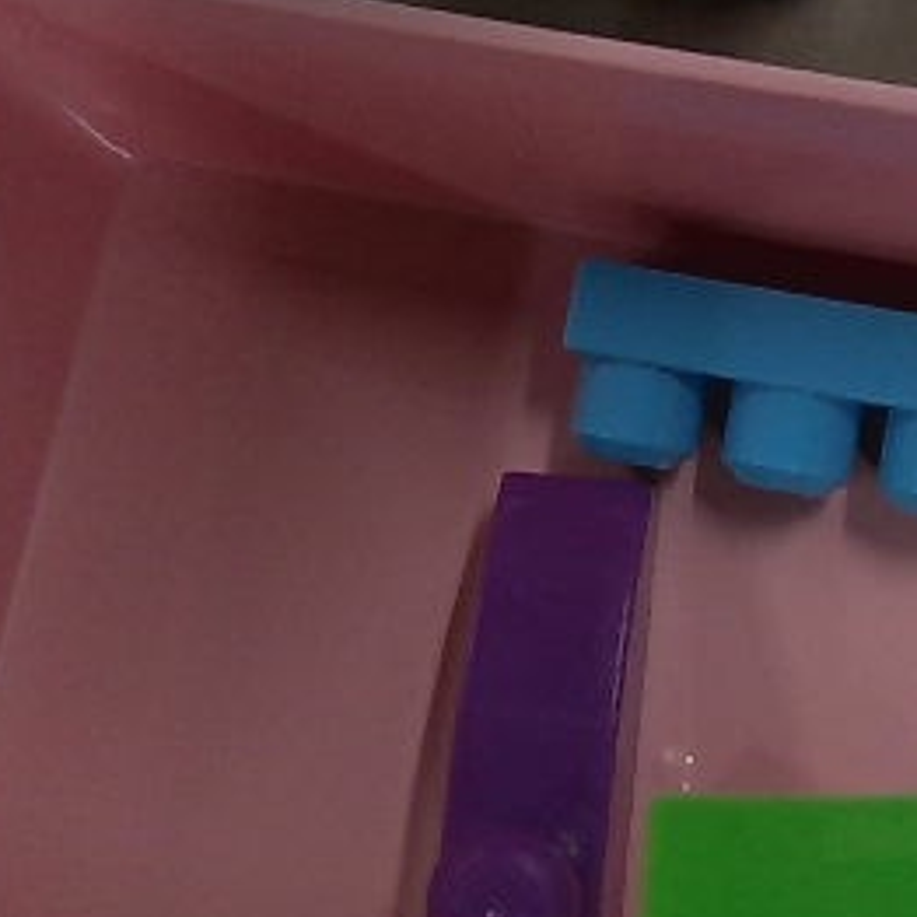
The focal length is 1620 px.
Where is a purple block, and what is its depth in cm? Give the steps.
Location: (526, 887)
Endpoints: (456, 721), (631, 738)
Span in the image = √((631 − 456)² + (738 − 721)²) = 176 px
Actual span ≈ 3.3 cm
Distance from the camera = focal length × actual span / span in the image = 1620 × 3.3 / 176 = 30.4 cm
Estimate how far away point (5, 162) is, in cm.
32.5
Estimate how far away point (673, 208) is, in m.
0.332
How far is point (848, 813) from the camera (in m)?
0.179
